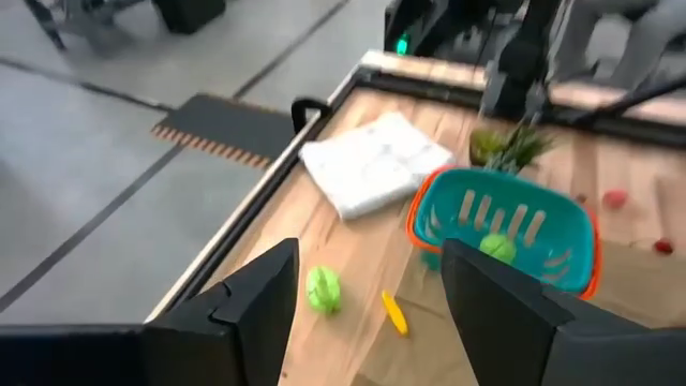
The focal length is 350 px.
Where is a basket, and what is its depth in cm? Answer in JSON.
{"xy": [473, 203], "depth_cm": 56.0}
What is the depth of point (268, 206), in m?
0.62
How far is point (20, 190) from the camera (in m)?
2.04
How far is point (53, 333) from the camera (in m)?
0.04
